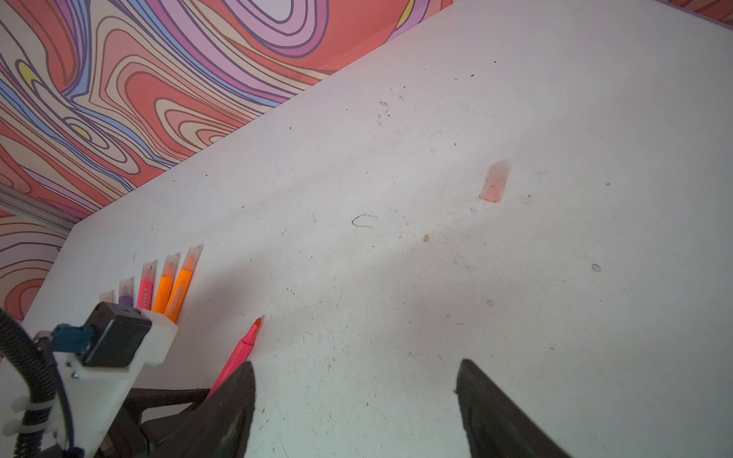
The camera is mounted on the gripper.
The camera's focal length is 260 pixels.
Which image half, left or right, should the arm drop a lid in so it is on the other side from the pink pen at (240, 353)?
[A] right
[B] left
A
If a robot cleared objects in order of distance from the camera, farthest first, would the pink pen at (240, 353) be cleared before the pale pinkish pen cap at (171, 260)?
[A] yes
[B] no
B
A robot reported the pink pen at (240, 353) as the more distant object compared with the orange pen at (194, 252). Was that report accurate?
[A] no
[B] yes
A
